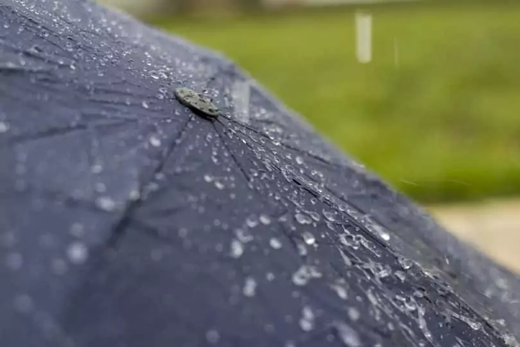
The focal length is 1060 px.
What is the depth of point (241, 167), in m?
0.549
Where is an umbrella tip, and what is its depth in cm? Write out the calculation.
Location: (197, 102)
Endpoints: (175, 89), (218, 115)
Span in the image = sqrt((218 - 175)**2 + (115 - 89)**2) = 50 px
Actual span ~ 2.7 cm
Distance = focal length * actual span / span in the image = 1060 * 2.7 / 50 = 57.2 cm
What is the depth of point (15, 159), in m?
0.480
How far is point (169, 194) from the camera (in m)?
0.506
